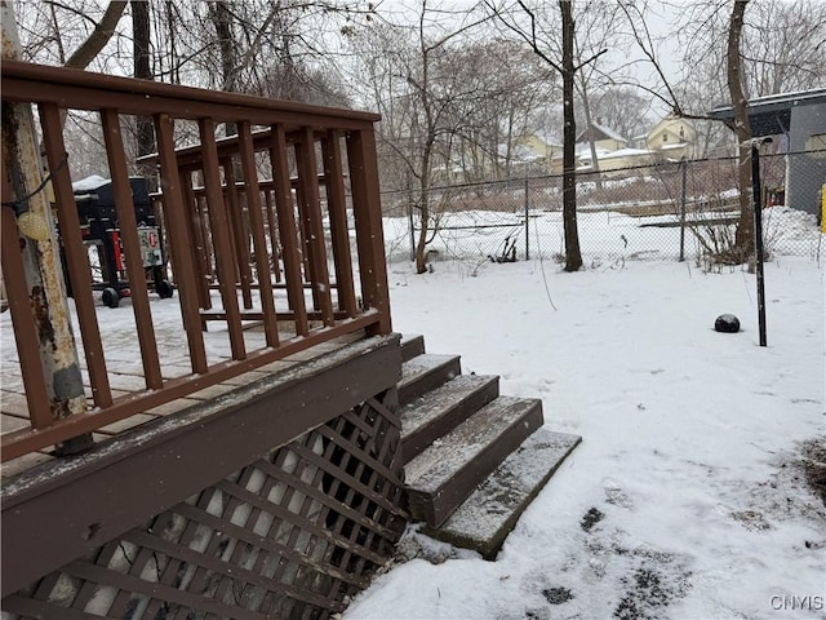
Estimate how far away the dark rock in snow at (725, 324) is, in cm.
522.3
